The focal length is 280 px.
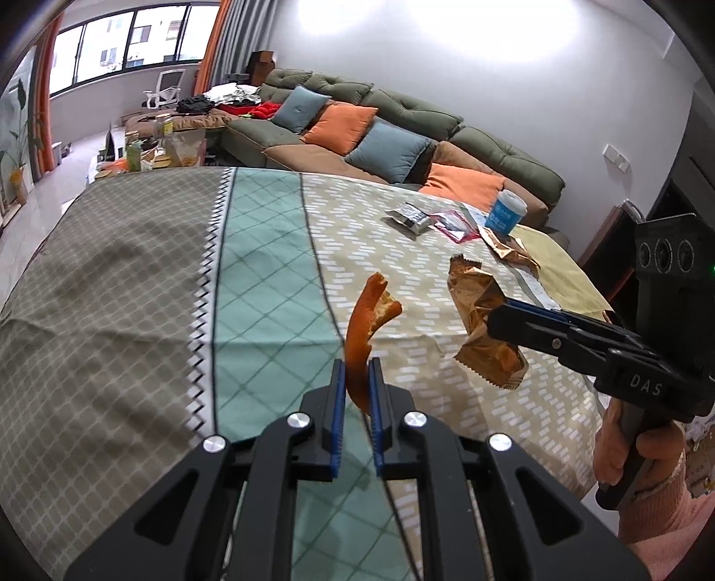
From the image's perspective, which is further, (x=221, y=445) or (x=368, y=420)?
(x=368, y=420)

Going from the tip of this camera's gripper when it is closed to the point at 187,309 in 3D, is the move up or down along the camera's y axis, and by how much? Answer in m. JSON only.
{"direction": "up", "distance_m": 0.027}

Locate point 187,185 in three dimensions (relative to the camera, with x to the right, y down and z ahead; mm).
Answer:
(-187, -123, 242)

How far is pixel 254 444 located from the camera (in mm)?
66

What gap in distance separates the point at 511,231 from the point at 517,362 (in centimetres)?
40.6

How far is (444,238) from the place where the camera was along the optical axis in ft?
1.115

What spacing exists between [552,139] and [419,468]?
1789 mm

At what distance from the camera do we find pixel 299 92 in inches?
64.58

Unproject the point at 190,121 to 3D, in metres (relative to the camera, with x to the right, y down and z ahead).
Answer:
(-1.247, -1.312, 1.447)

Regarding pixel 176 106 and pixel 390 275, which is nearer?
pixel 390 275

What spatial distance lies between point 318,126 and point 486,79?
117.0 cm

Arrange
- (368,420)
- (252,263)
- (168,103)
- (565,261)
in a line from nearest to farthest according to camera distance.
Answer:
1. (368,420)
2. (252,263)
3. (565,261)
4. (168,103)

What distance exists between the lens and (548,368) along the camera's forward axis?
0.735 ft

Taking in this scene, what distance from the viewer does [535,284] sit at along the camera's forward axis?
0.344 metres

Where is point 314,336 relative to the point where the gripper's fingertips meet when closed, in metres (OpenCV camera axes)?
(-0.028, -0.010, 0.043)

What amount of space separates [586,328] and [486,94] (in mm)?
1810

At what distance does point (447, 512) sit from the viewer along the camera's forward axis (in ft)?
0.141

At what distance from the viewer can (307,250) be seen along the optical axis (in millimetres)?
237

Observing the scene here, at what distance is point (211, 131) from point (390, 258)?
2169 millimetres

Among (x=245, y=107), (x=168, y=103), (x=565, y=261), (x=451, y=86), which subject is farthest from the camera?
(x=168, y=103)

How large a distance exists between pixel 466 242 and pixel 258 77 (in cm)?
326.1

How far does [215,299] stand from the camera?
0.169 m

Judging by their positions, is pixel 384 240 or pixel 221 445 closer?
pixel 221 445

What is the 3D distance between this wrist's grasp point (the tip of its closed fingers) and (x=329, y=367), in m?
0.036

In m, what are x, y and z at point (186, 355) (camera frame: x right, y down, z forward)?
(-0.099, 0.033, 0.133)

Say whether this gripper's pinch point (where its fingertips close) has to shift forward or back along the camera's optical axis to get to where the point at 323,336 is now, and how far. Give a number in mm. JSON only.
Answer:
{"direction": "forward", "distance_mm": 45}

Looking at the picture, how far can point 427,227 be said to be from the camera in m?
0.349
